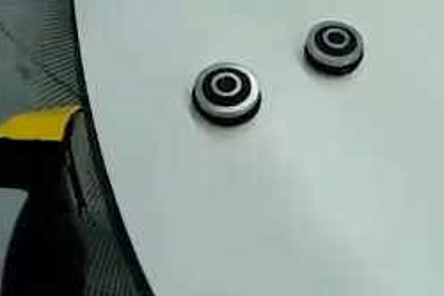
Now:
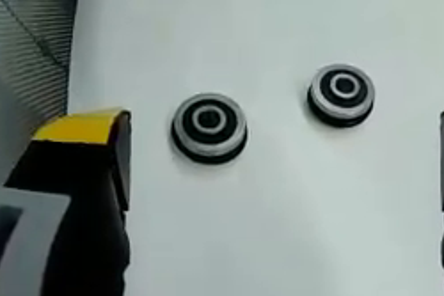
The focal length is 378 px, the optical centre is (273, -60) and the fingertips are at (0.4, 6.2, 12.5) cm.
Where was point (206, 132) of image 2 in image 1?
[225, 95]
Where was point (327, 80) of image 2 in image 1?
[320, 35]
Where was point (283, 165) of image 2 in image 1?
[292, 117]
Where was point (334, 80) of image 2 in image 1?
[326, 35]
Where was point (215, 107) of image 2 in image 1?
[230, 73]
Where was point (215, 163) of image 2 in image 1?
[236, 123]
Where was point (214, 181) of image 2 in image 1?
[236, 141]
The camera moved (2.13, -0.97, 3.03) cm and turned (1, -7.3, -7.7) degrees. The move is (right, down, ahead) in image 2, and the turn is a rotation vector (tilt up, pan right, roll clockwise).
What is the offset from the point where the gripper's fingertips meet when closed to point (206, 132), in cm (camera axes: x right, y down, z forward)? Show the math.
In image 1: (225, 95)
Lens distortion: noticeable, but triangulation still works here
With the camera's turn undone = (225, 95) rotated by (-1, 7.3, 7.7) degrees = (252, 96)
Parallax in x = 252 - 206 = 46 px
Pixels from centre = 252 - 273 = -21 px
Depth = (focal length * move right - pixels from centre * move ahead) / parallax = (378 * 2.13 - (-21) * 3.03) / 46 = (805.14 - (-63.63)) / 46 = 868.77 / 46 = 18.9 cm
Right of the camera: about -3.7 cm
Down from the camera: about 10.7 cm
Offset = (right, down, depth) - fingertips = (-3.7, 10.7, 18.9) - (0.4, 6.2, 12.5) = (-4.1, 4.5, 6.4) cm
Between the fingers? no
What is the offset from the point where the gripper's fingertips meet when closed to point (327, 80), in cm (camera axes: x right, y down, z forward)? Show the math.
In image 1: (320, 35)
Lens distortion: too large to triangulate
Depth: about 22.9 cm
Right of the camera: about 3.5 cm
Down from the camera: about 9.0 cm
Offset = (right, down, depth) - fingertips = (3.5, 9.0, 22.9) - (0.4, 6.2, 12.5) = (3.1, 2.8, 10.4) cm
Between the fingers? no
